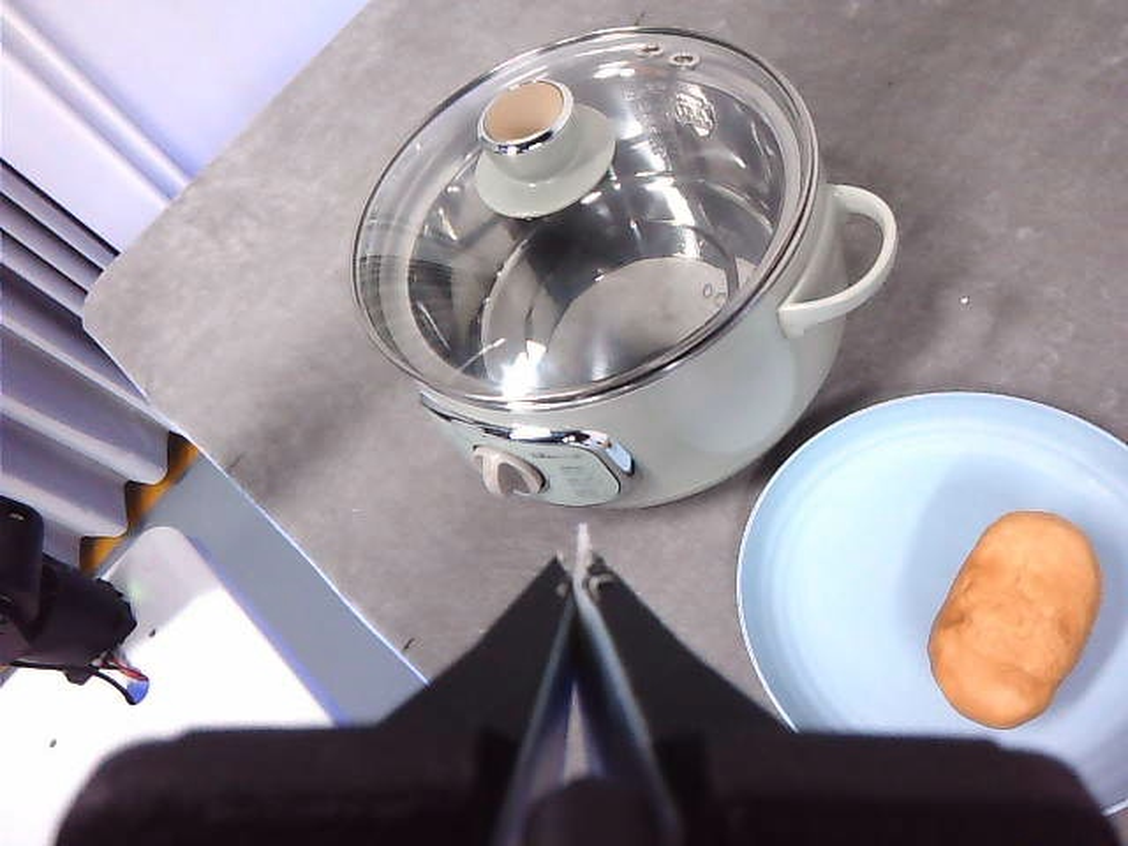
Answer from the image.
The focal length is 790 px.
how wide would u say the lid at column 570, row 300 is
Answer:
240 mm.
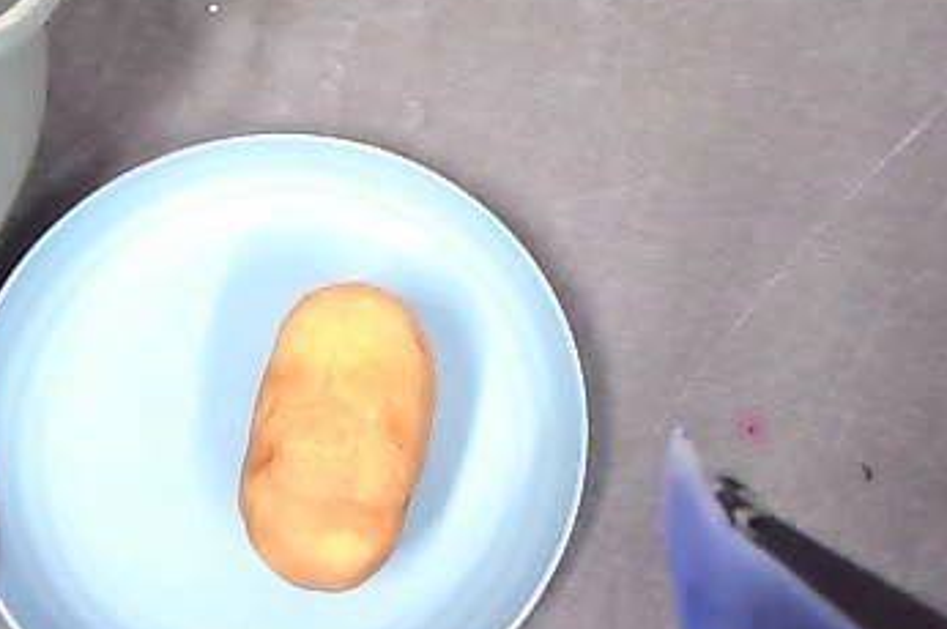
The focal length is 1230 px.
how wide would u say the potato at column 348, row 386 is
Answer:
50 mm.
